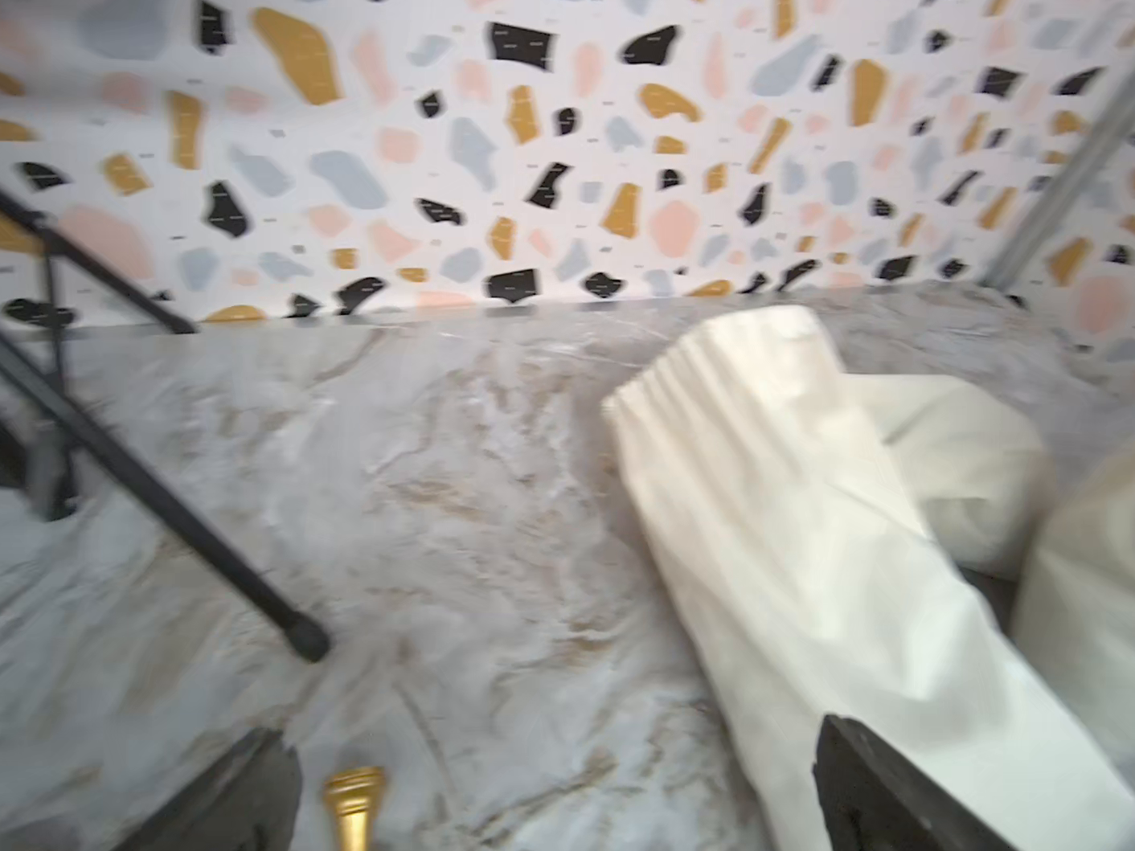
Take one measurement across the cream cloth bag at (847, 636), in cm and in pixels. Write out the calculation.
Real span ≈ 13.2 cm
Edges: (725, 718), (953, 567)
Span in the image = √((953 - 725)² + (718 - 567)²) = 273 px
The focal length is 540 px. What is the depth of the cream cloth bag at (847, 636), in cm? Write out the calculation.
Depth = focal length × real span / span in the image = 540 × 13.2 / 273 = 26.1 cm
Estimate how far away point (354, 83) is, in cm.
38.3
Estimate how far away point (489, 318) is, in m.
0.504
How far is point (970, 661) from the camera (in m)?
0.250
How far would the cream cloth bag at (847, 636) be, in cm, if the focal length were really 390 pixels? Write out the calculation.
Depth = focal length × real span / span in the image = 390 × 13.2 / 273 = 18.9 cm
